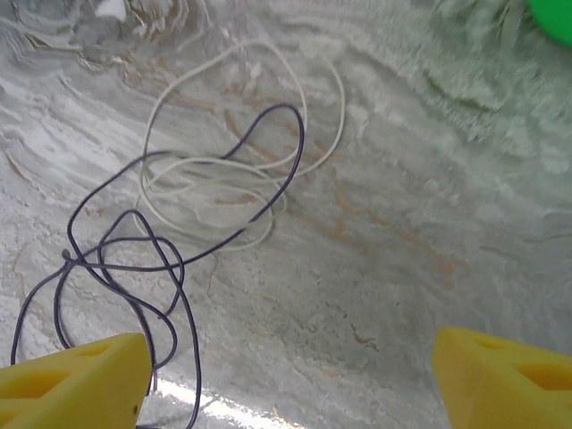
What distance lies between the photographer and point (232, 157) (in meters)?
0.18

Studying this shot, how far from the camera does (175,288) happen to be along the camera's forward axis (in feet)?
0.57

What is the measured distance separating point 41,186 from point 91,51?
0.09m

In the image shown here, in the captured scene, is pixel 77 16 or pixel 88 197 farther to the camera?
pixel 77 16

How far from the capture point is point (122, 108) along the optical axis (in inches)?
7.74

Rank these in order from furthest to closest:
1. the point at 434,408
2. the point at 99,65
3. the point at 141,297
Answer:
the point at 99,65
the point at 141,297
the point at 434,408

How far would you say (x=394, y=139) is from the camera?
170mm

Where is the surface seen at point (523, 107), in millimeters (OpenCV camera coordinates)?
(111, -51, 163)

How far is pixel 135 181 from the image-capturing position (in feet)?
0.61

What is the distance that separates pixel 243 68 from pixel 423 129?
10.0cm

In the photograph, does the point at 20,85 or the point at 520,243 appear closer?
the point at 520,243

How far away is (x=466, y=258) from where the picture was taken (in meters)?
0.15

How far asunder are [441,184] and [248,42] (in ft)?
0.42

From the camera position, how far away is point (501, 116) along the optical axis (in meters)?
0.16

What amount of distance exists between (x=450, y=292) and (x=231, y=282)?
3.96 inches

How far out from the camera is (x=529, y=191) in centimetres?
15.6

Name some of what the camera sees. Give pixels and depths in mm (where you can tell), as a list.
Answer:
- tabletop (402, 269): 159 mm
- black cable (302, 135)

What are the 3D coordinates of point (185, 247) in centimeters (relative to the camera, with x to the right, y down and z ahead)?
(-5.1, 1.6, 17.6)
